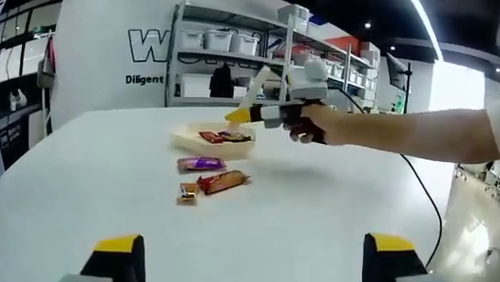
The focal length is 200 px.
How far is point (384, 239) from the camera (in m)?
0.085
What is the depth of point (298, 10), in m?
2.374
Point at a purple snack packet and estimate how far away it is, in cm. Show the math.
Location: (194, 163)
Endpoints: (178, 165), (223, 162)
Apparent size = √((223 - 178)² + (165 - 162)²) = 45 px
Real size ≈ 8.3 cm
Depth = focal length × real size / apparent size = 200 × 8.3 / 45 = 36.9 cm
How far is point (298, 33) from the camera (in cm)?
253.6
